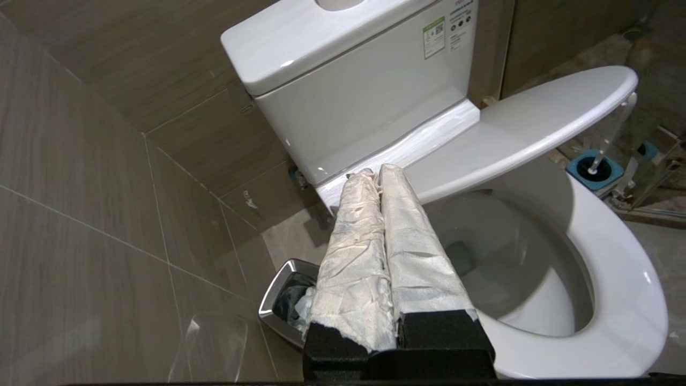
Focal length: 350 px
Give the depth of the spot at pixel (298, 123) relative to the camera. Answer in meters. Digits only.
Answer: 0.594
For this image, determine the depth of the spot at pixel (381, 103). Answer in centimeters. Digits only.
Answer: 65.0
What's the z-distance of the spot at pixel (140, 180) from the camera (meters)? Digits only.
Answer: 0.651
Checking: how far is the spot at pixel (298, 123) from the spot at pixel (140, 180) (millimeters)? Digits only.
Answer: 325
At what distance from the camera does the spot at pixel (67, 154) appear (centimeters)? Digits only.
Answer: 48.8
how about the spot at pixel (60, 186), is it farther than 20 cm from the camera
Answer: yes
